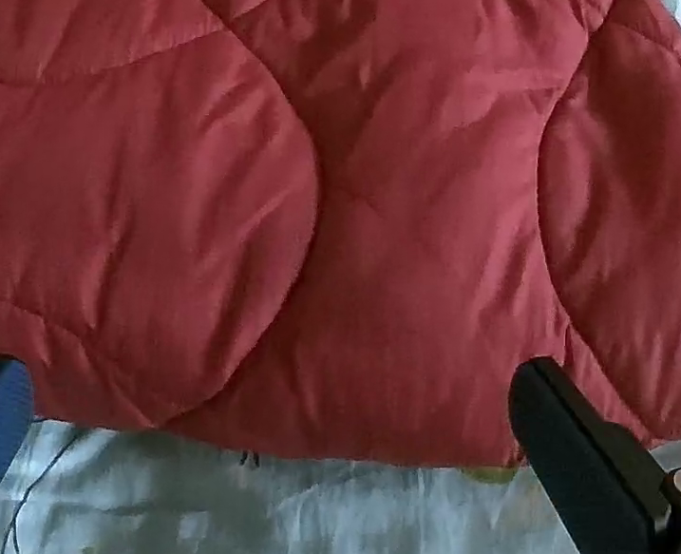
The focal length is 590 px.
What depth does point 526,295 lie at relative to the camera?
5.66 inches

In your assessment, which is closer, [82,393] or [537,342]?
[537,342]

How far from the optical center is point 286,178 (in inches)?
6.11

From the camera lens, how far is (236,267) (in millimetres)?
148

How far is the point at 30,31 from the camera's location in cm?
18.0

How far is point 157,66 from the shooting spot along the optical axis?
0.557 feet

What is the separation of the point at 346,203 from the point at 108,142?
0.238 feet

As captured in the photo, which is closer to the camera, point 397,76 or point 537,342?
point 537,342

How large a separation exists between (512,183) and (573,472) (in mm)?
87

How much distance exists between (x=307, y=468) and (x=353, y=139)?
11.1 centimetres

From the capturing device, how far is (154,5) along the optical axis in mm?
182

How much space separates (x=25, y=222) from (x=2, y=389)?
7.9 cm

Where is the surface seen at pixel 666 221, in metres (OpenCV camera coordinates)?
(0.093, -0.012, 0.148)

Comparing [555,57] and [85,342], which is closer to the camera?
[85,342]

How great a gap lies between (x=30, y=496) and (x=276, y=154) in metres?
0.17

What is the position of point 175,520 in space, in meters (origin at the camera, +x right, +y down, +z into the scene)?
(-0.058, 0.092, 0.199)

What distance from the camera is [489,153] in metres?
0.16

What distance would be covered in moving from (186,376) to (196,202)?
4.7 centimetres

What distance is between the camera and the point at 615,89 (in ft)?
0.56

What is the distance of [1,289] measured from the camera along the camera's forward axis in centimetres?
15.0

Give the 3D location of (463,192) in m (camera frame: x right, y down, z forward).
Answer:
(0.033, -0.021, 0.151)
